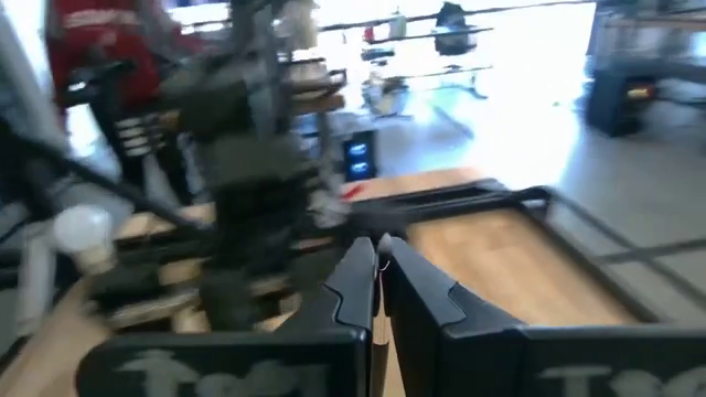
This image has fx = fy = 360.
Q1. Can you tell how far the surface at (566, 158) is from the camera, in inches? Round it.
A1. 107in

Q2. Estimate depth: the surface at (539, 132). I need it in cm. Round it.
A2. 323cm

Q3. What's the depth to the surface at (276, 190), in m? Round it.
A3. 0.22m

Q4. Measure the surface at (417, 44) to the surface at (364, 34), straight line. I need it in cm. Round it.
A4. 65cm

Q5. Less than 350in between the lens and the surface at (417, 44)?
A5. Yes

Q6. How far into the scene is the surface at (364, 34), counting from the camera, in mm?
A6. 4203mm

